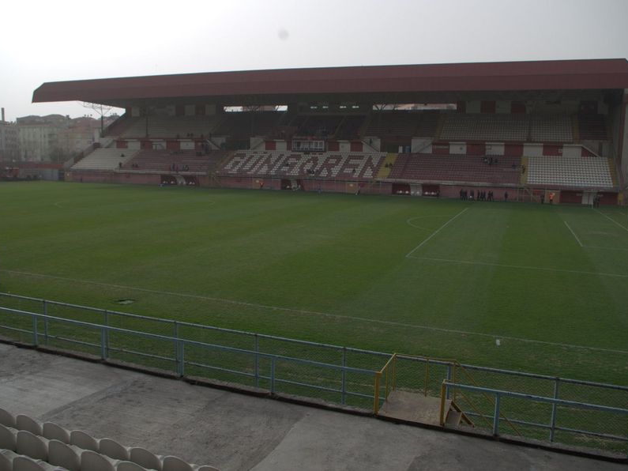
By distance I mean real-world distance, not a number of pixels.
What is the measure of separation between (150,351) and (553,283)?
15.4 meters

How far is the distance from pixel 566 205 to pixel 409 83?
791 inches

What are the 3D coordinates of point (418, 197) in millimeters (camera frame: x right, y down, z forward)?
(10984, -4039, 58401)

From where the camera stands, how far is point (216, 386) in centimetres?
1107

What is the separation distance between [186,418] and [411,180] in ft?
174

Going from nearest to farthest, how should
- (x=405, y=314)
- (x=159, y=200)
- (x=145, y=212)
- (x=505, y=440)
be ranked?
1. (x=505, y=440)
2. (x=405, y=314)
3. (x=145, y=212)
4. (x=159, y=200)

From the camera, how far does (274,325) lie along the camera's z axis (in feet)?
52.2

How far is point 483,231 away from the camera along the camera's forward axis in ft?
112

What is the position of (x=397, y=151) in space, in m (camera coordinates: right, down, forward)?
(10.41, -10.47, 68.93)

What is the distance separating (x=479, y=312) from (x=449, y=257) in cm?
841

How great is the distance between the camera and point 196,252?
26050 mm

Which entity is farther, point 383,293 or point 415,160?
point 415,160

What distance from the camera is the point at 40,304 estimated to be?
17.6 m

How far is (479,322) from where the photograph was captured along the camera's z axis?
16635 millimetres

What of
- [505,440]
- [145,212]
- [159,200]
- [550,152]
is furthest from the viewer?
[550,152]

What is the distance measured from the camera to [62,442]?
7.13 m

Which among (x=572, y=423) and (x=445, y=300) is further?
(x=445, y=300)

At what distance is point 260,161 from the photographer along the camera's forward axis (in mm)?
70028

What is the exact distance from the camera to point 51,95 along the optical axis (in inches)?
2936

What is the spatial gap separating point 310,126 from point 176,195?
88.4ft

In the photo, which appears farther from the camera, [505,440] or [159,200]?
[159,200]

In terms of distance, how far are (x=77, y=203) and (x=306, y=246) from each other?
87.3ft

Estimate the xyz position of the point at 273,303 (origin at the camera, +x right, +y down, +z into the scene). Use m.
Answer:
(-1.32, 2.23, 18.06)
